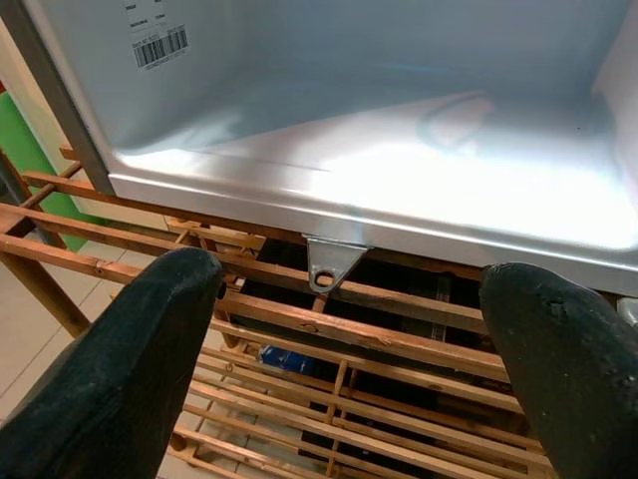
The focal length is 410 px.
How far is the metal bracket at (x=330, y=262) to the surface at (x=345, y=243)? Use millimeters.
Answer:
Around 16 mm, point to point.
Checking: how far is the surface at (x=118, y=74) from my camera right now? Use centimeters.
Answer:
Estimated at 27.0 cm.
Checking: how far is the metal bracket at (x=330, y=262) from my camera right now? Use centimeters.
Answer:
I'd estimate 24.9 cm.
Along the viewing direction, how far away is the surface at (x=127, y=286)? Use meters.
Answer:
The camera is 0.074 m from the surface at (x=127, y=286).
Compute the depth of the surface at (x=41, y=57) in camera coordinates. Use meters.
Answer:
The surface at (x=41, y=57) sits about 0.241 m away.
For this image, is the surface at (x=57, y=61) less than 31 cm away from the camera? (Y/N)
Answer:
Y
